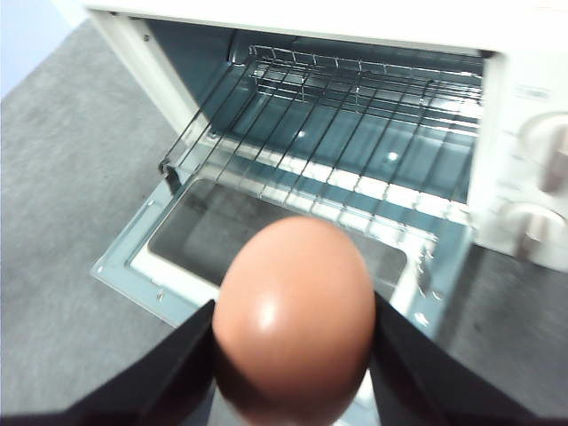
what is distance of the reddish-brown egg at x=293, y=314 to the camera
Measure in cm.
Close to 8.9 cm.
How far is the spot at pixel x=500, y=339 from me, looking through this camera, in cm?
I'd say 28.6 cm.
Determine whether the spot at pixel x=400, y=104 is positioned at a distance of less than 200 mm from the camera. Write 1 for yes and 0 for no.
0
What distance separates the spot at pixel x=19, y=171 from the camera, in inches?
Depth: 21.7 in.
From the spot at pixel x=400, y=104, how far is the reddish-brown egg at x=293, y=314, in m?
Estimated: 0.336 m.
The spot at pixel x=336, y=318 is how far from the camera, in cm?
The camera is 9.1 cm from the spot at pixel x=336, y=318.
